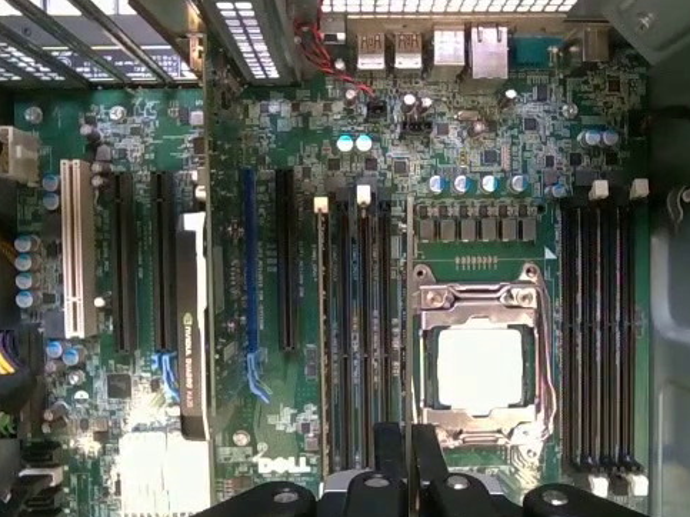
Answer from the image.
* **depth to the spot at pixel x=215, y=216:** 22.2 centimeters
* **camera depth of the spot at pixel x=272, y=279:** 28.8 centimeters
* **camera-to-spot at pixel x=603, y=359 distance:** 28.4 centimeters
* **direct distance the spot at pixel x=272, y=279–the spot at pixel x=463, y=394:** 11.3 centimeters
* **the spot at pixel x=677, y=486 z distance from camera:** 26.4 centimeters
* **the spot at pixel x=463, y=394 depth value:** 28.0 centimeters
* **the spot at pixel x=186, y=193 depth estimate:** 28.6 centimeters
